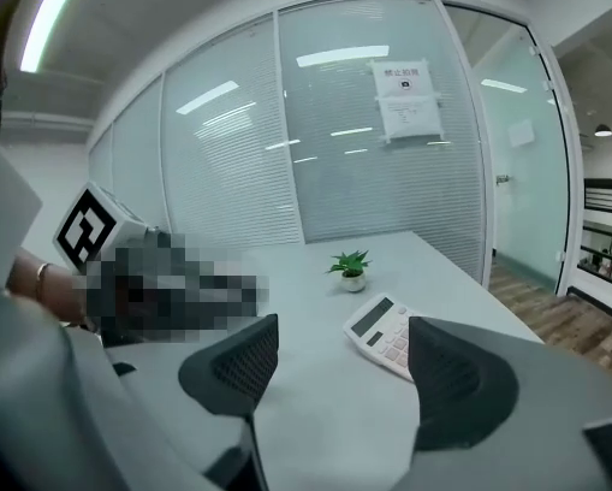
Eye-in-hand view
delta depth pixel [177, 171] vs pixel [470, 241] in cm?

41.7

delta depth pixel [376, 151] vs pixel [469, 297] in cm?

55.3

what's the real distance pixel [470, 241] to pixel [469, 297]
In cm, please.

82.6

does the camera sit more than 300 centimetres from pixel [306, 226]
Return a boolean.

False

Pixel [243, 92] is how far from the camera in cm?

92.9

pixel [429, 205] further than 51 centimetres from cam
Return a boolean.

True

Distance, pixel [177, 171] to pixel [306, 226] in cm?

110.2

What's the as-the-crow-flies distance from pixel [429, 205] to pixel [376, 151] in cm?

42.0

